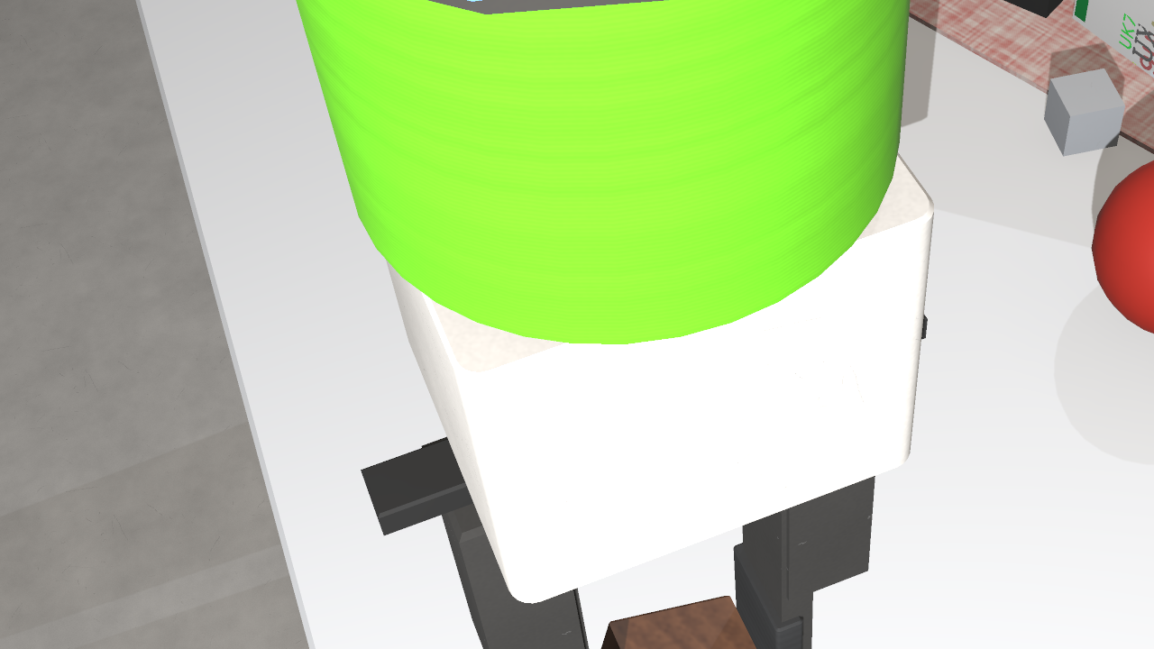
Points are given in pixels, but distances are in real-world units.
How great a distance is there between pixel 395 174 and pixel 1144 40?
0.506 m

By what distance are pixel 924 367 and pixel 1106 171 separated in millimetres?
114

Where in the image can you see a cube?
(1084,112)

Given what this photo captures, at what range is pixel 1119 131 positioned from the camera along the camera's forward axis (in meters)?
0.614

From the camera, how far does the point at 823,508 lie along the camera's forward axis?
0.298 m

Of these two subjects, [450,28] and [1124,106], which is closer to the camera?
[450,28]

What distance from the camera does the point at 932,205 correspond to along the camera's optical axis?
217 mm

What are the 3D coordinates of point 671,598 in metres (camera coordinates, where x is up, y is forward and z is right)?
(-0.085, 0.522, 0.029)

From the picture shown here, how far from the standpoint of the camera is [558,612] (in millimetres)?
291

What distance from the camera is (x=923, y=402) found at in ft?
1.835

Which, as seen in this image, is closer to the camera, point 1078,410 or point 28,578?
point 1078,410

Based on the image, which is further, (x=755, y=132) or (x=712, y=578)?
(x=712, y=578)

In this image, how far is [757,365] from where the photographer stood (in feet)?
0.736

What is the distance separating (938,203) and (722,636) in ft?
0.994

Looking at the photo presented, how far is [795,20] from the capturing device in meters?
0.172

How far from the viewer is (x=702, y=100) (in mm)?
174

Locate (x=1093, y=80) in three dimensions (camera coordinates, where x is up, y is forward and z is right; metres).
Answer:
(0.089, 0.614, 0.188)
